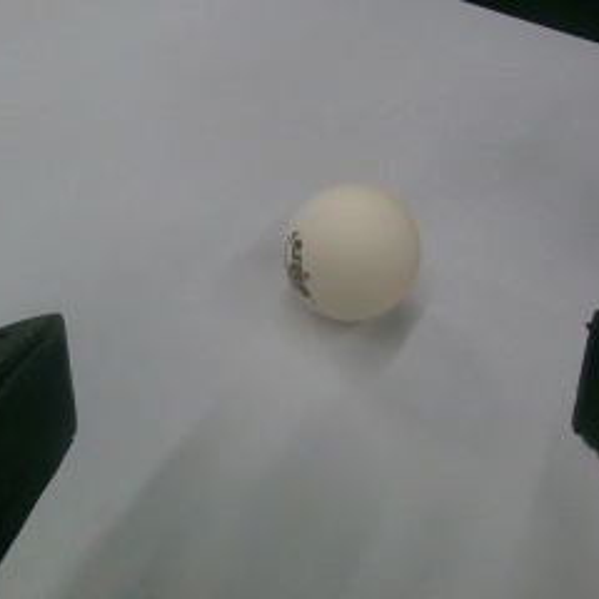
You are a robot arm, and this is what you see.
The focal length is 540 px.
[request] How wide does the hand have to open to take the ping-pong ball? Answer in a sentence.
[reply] That'd be about 0.04 metres.
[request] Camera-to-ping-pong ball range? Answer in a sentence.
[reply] It's roughly 0.14 metres from the lens.
